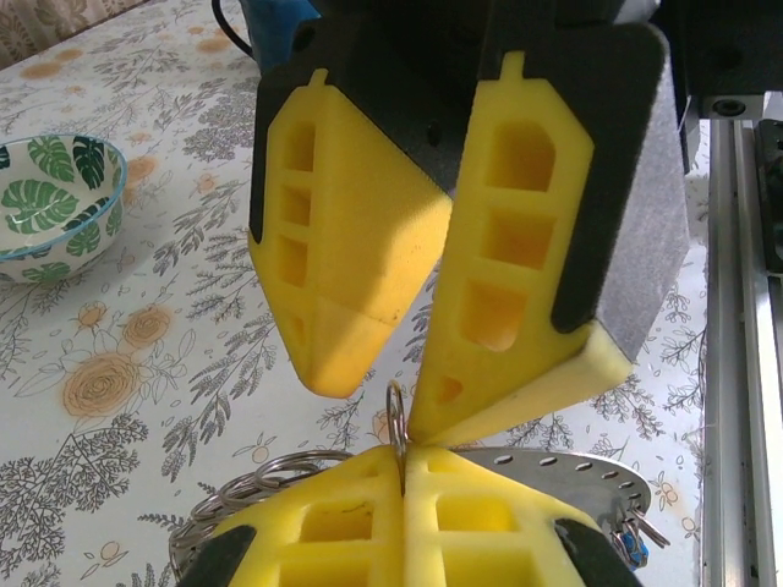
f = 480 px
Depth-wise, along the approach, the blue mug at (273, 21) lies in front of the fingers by 0.418m.
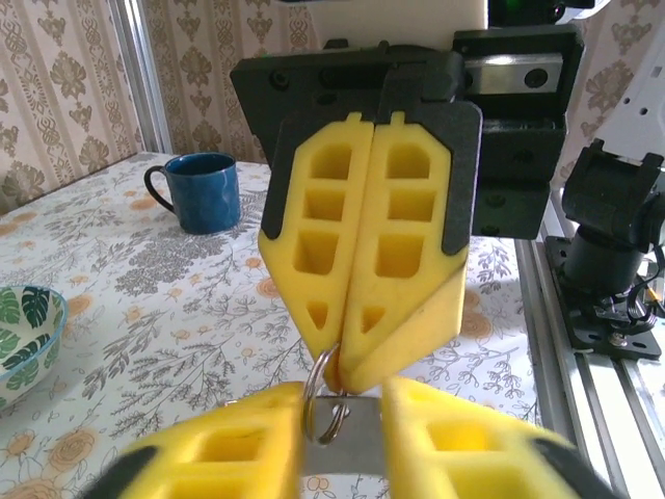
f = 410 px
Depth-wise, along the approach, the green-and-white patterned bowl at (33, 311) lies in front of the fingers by 0.215m.
